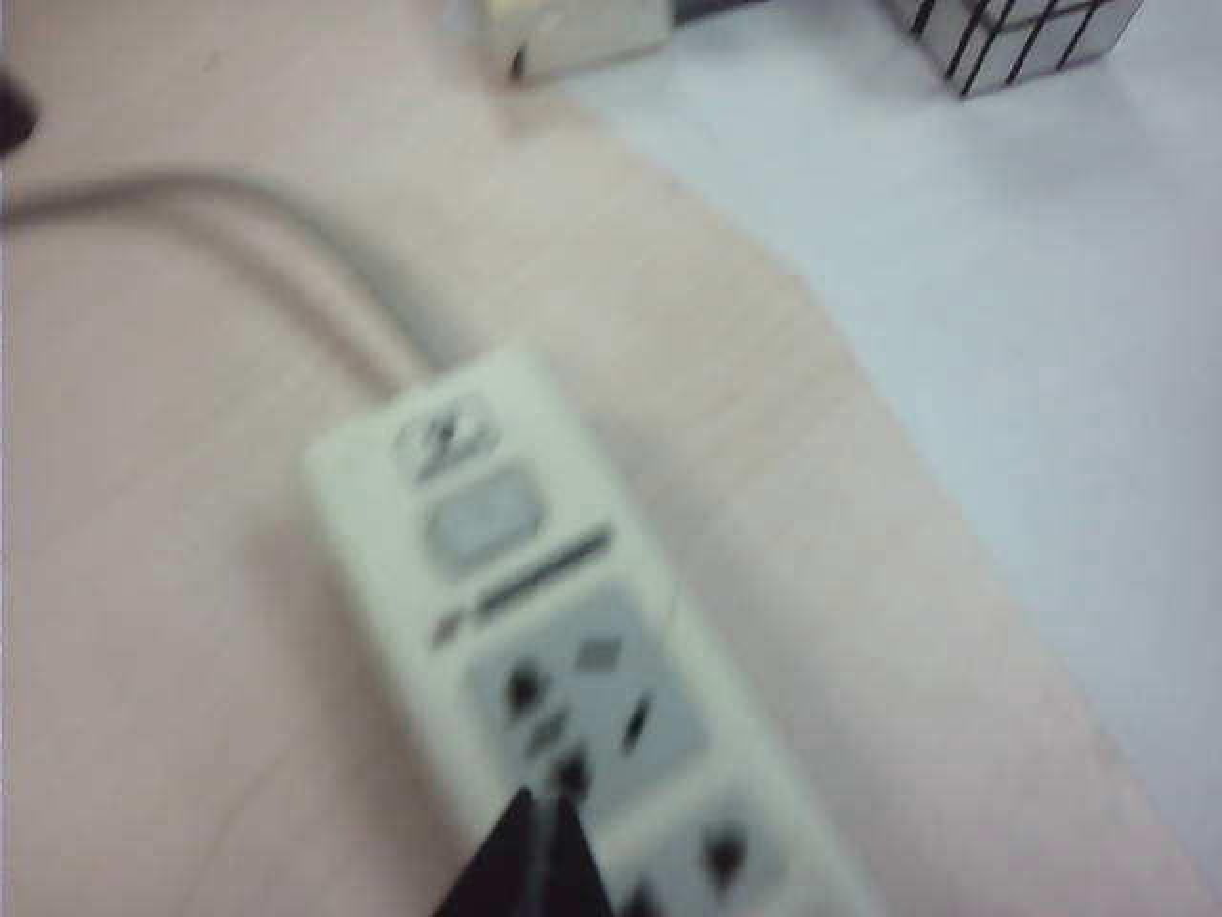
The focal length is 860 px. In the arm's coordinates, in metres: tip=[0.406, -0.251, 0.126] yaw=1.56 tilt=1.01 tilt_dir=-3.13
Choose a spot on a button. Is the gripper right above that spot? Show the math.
Button: at (489, 516)
Going straight down, the gripper lands at: (586, 867)
Gap right in the picture ≈ -0.021 m
Gap up in the picture ≈ 0.060 m
Picture right, in the arm's axes = (cos(yaw), sin(yaw)) = (cos(1.56), sin(1.56)) = (0.011, 1.000)
Picture up, in the arm's axes = (-sin(yaw), cos(yaw)) = (-1.000, 0.011)
Move = gap right × picture right + gap up × picture up = -0.021 × (0.011, 1.000) + 0.060 × (-1.000, 0.011) = (-0.060, -0.020) m
New position = tip + move = (0.406, -0.251) + (-0.060, -0.020) = (0.346, -0.271) m
Distance to move = √((-0.060)² + (-0.020)²) = 0.063 m
Lined up (within 0.02 m)? 0.063 ≥ 0.02, so no
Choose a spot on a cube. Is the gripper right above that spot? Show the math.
Cube: at (986, 46)
Going straight down, the gripper lands at: (586, 867)
Gap right in the picture ≈ 0.109 m
Gap up in the picture ≈ 0.222 m
Picture right, in the arm's axes = (cos(yaw), sin(yaw)) = (cos(1.56), sin(1.56)) = (0.011, 1.000)
Picture up, in the arm's axes = (-sin(yaw), cos(yaw)) = (-1.000, 0.011)
Move = gap right × picture right + gap up × picture up = 0.109 × (0.011, 1.000) + 0.222 × (-1.000, 0.011) = (-0.221, 0.111) m
New position = tip + move = (0.406, -0.251) + (-0.221, 0.111) = (0.185, -0.140) m
Distance to move = √((-0.221)² + 0.111²) = 0.247 m
Lined up (within 0.02 m)? 0.247 ≥ 0.02, so no
